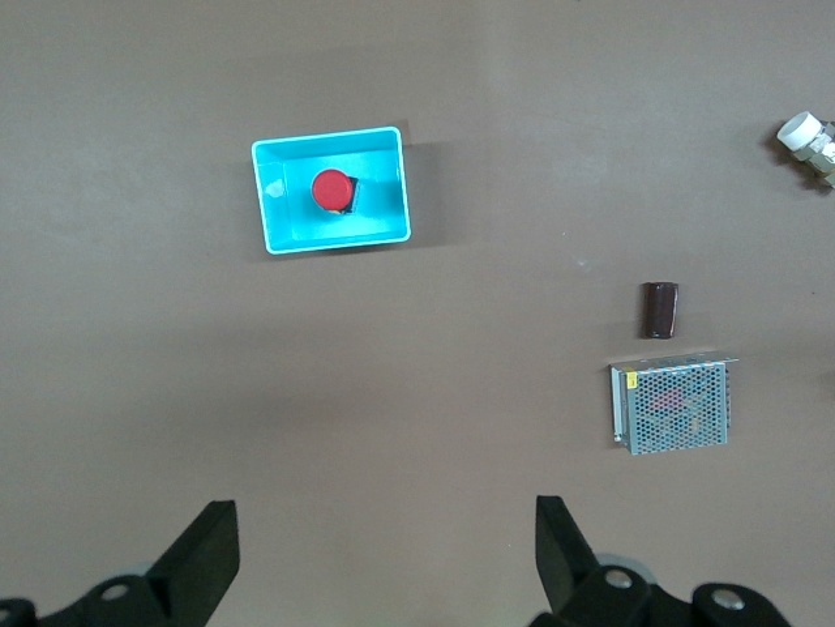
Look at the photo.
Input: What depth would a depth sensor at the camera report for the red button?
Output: 487 millimetres
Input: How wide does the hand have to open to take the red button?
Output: 40 millimetres
